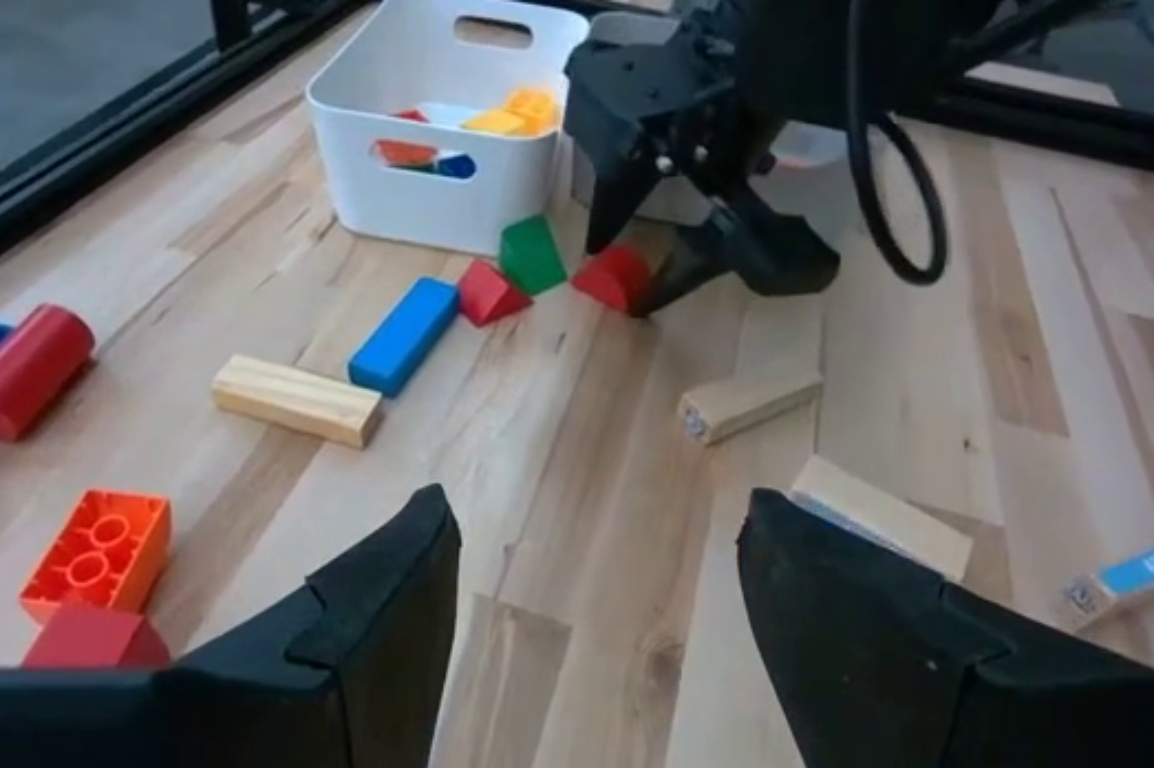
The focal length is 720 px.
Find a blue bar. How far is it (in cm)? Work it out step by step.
Pixel: (404, 332)
Edges: (382, 318), (427, 351)
Size in pixels = sqrt((427 - 382)**2 + (351 - 318)**2) = 56 px
Real size ~ 2.9 cm
Distance from the camera = focal length * real size / size in pixels = 720 * 2.9 / 56 = 37.3 cm
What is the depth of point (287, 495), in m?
0.31
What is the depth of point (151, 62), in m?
2.57
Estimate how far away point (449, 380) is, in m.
0.36
